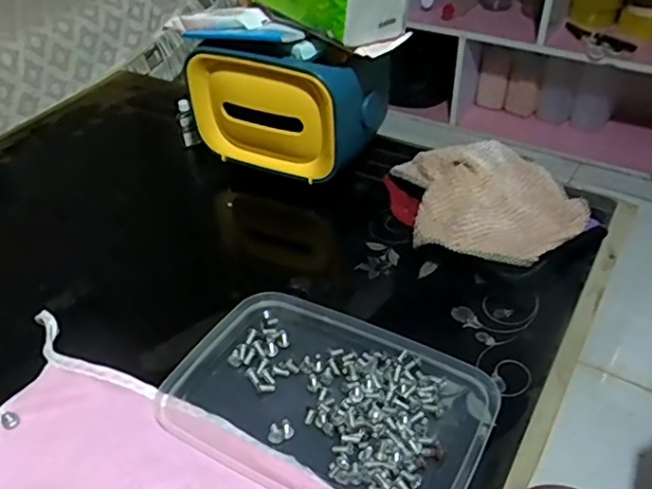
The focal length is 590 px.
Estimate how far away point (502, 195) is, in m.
0.609
